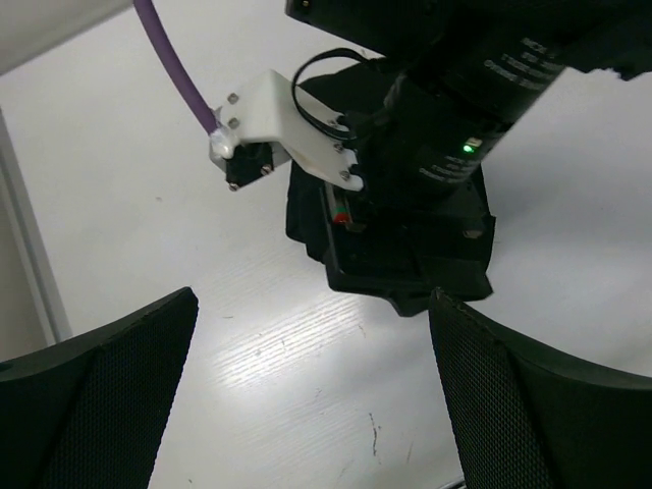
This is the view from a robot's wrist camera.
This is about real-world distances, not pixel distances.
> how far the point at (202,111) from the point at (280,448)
Approx. 34.4 cm.
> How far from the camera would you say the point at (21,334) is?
Approx. 45.5 cm.
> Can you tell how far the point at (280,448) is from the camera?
Approx. 40.8 cm.
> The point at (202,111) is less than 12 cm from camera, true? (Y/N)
N.
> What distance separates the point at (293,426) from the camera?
Approx. 41.1 cm.
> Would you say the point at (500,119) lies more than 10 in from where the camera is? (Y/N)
N.
